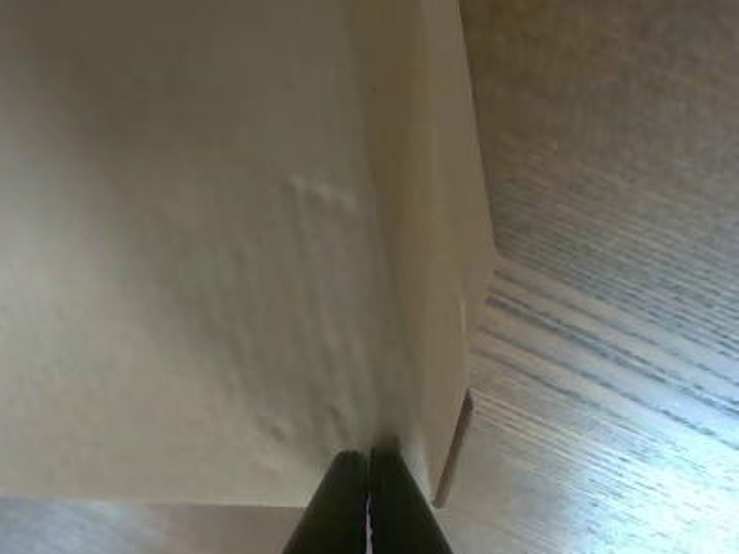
Depth comparison between the spot at (738,14) and the spot at (581,488): which is farther?
(A) the spot at (581,488) (B) the spot at (738,14)

(A) the spot at (581,488)

Give the depth of the spot at (639,484) relative to the camera.
(A) 4.2 inches (B) 33.2 inches (C) 8.4 inches (D) 16.7 inches

(C) 8.4 inches

Range to the spot at (104,224)?
(A) 82.3 inches (B) 8.6 inches (C) 18.3 inches (D) 38.8 inches

(B) 8.6 inches

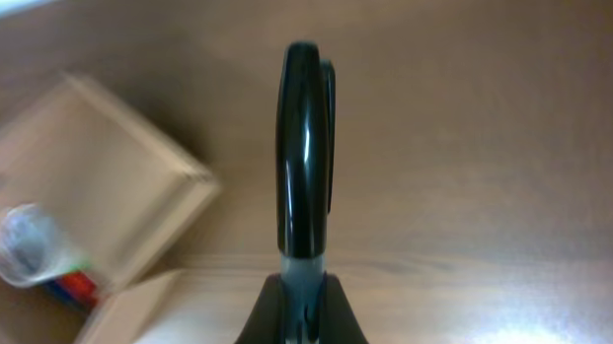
Depth comparison between the spot at (283,139) and the spot at (452,316): which is farther?
(A) the spot at (283,139) (B) the spot at (452,316)

(B) the spot at (452,316)

Give the depth of the spot at (80,332) relative to the camera.
(A) 15.6 inches (B) 24.4 inches

(A) 15.6 inches

Range to the spot at (410,106)?
(A) 4.5 inches (B) 7.8 inches (C) 13.6 inches

(C) 13.6 inches

